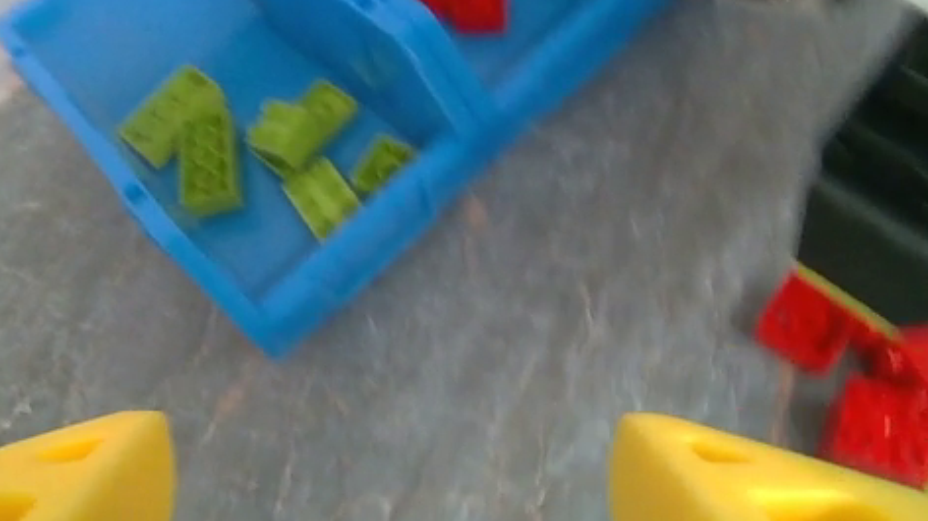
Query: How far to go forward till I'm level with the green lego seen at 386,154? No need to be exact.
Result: About 0.33 m along the axis.
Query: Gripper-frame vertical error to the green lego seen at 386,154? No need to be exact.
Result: Go 0.11 m down.
